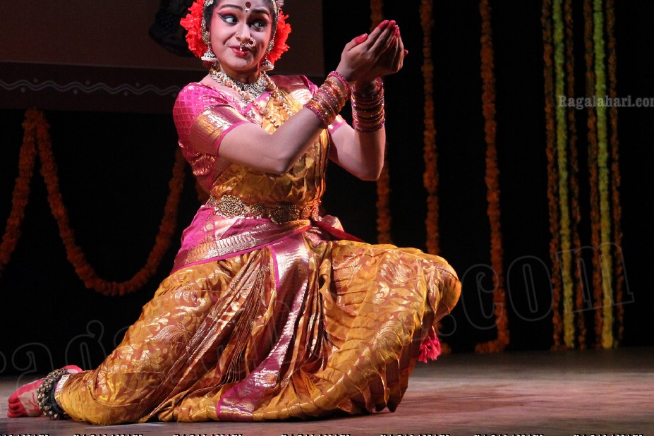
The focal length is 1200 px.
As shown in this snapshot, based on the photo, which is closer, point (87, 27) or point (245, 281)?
point (245, 281)

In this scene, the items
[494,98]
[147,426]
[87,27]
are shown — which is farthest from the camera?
[494,98]

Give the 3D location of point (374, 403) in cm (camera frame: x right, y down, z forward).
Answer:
(12, 47, 306)

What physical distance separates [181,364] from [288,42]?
254 centimetres

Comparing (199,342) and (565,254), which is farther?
(565,254)

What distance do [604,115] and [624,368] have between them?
194 centimetres

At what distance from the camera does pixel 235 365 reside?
10.4 feet

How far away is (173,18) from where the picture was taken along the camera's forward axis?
16.7 feet

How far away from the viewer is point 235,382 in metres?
3.16

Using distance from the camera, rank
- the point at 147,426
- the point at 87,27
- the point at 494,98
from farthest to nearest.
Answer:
the point at 494,98 > the point at 87,27 > the point at 147,426

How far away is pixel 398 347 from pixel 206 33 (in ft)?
3.54

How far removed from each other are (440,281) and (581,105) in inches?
132

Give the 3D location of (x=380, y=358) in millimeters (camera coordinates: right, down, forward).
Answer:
(132, 348, 2990)

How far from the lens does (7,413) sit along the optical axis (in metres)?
3.42

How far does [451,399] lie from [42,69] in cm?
230

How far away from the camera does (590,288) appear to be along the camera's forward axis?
6273mm

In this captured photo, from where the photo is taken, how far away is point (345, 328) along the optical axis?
3.17 meters

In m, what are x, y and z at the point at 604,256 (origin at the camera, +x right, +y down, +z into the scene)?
(1.44, 0.20, 6.31)

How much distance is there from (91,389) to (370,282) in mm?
772

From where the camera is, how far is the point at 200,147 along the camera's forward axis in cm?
321

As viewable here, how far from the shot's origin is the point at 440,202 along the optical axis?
6.06 meters

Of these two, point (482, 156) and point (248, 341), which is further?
point (482, 156)

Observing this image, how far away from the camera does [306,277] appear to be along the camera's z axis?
10.7 ft
